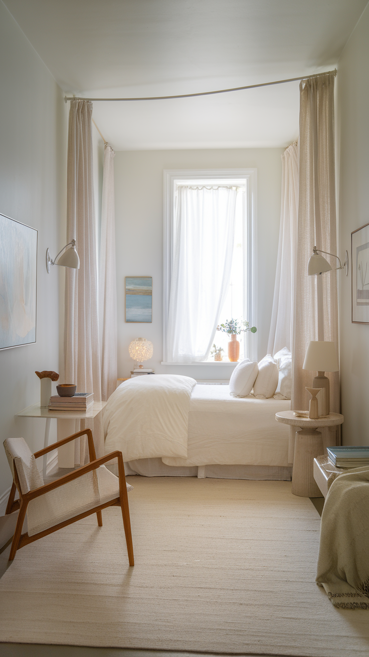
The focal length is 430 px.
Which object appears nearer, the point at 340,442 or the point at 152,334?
the point at 340,442

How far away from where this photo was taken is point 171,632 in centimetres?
174

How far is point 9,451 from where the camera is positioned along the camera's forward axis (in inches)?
81.7

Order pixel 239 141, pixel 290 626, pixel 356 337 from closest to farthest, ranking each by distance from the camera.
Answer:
pixel 290 626, pixel 356 337, pixel 239 141

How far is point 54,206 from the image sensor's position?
361cm

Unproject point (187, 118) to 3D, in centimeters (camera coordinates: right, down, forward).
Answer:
(3, -210, 432)

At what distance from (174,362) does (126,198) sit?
2.12 metres

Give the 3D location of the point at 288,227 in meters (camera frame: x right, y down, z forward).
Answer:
(1.15, -1.13, 4.79)

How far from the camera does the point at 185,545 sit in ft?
7.95

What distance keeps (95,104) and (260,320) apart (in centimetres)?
292

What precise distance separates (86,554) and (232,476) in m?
1.47

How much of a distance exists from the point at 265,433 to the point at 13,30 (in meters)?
3.30

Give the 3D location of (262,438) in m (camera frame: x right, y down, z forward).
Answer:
(0.61, 0.85, 3.36)

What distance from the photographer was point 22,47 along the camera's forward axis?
9.73 ft

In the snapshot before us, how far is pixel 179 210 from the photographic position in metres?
5.33

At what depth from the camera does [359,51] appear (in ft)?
9.35

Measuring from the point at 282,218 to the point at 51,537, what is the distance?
12.9 ft

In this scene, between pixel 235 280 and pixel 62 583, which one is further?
pixel 235 280

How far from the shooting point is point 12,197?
2.80m

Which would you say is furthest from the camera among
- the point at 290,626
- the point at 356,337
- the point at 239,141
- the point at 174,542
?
the point at 239,141

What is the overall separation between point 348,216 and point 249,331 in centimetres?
232

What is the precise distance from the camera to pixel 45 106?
11.1 ft

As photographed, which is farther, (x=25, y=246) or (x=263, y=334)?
(x=263, y=334)
